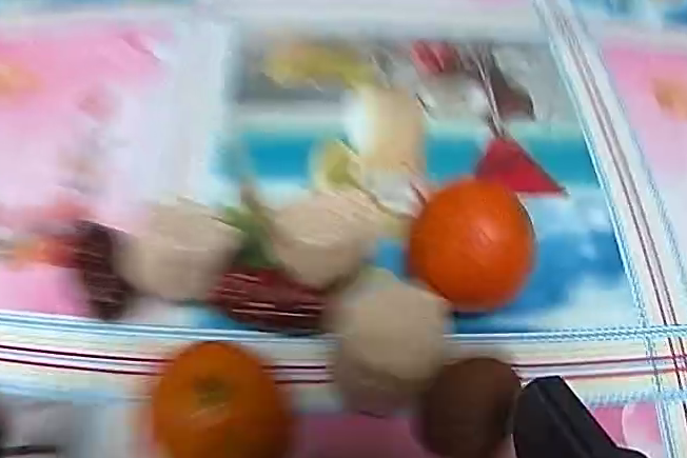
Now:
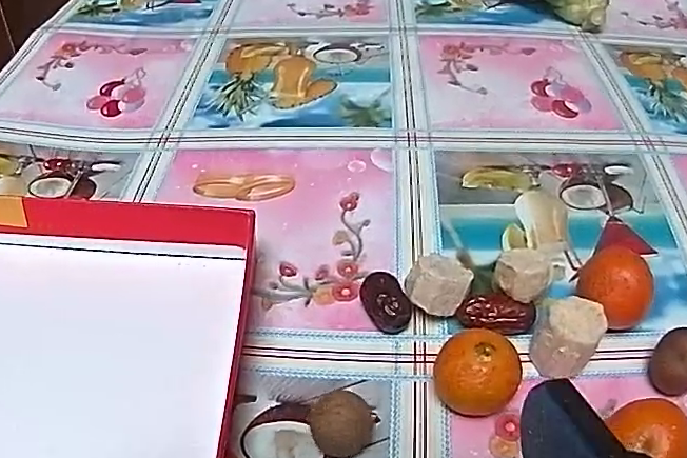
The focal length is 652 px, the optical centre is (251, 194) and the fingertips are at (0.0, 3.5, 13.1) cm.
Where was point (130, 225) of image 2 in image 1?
out of view
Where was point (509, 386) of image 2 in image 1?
[265, 441]
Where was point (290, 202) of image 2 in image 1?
[19, 108]
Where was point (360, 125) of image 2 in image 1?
out of view
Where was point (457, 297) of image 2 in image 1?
[204, 275]
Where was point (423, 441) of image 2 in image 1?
out of view
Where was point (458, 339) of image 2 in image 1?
[184, 359]
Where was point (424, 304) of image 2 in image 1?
[148, 285]
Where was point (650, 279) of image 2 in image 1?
[531, 242]
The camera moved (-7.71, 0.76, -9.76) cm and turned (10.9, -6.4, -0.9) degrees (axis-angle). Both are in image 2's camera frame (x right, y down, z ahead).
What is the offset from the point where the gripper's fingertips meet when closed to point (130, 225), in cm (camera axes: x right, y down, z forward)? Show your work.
Match in image 1: out of view, so can't triangulate
Depth by eye ≈ 29.4 cm
Right of the camera = (x − centre x) × depth ÷ focal length = (130 − 251) × 29.4 ÷ 652 = -5.5 cm
Down from the camera = (y − centre y) × depth ÷ focal length = (225 − 194) × 29.4 ÷ 652 = 1.4 cm
Offset = (right, down, depth) − fingertips = (-5.5, 1.4, 29.4) − (0.0, 3.5, 13.1) = (-5.5, -2.1, 16.3) cm
Between the fingers? no
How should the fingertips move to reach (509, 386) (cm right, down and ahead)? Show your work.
Match in image 1: (265, 441)
Lens distortion: large, but it mostly cancels out here
With the camera's turn undone = (265, 441) rotated by (-10.9, 6.4, 0.9) degrees = (338, 600)
Disparity in y = 600 − 386 = 214 px
Pixels from centre = 600 − 194 = 406 px
Depth = (focal length × move down − pixels from centre × move ahead) ÷ disparity = (652 × 0.76 − 406 × (-9.76)) ÷ 214 = (495.52 − (-3962.56)) ÷ 214 = 4458.08 ÷ 214 = 20.8 cm
Right of the camera ≈ 9.0 cm
Down from the camera ≈ 6.7 cm
Offset = (right, down, depth) − fingertips = (9.0, 6.7, 20.8) − (0.0, 3.5, 13.1) = (9.0, 3.2, 7.7) cm
Between the fingers? no
